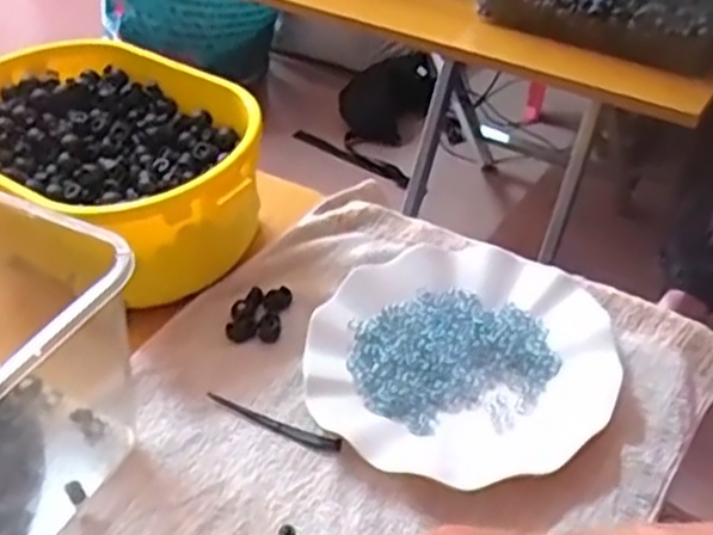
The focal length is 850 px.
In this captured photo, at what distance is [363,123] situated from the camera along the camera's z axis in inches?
66.65

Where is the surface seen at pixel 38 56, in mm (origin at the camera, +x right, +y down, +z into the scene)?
(-239, -159, 648)

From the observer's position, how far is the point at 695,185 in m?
1.585

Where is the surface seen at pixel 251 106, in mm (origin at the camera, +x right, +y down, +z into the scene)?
(-70, -107, 569)

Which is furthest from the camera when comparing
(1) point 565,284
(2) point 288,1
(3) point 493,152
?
(3) point 493,152

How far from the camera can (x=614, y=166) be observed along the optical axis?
155.1cm

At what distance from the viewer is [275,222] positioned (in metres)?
0.656

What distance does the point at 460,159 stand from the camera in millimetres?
1600

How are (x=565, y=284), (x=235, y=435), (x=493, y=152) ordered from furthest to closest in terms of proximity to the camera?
(x=493, y=152) > (x=565, y=284) > (x=235, y=435)

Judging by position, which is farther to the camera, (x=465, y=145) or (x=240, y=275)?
(x=465, y=145)

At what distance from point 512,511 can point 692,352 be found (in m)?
0.171

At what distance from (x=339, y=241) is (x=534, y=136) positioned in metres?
0.997

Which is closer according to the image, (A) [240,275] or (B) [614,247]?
(A) [240,275]

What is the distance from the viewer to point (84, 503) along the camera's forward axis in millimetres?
460

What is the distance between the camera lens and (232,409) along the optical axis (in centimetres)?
51.0

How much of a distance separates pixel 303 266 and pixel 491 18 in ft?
1.376

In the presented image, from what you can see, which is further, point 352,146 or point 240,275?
point 352,146

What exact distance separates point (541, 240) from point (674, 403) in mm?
1190

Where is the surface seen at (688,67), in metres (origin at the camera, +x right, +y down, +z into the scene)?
(0.318, -0.192, 0.806)

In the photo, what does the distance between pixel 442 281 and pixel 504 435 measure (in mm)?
116

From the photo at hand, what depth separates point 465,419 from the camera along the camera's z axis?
496 mm

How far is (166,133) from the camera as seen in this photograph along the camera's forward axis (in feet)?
2.028

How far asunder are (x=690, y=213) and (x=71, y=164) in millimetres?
1279
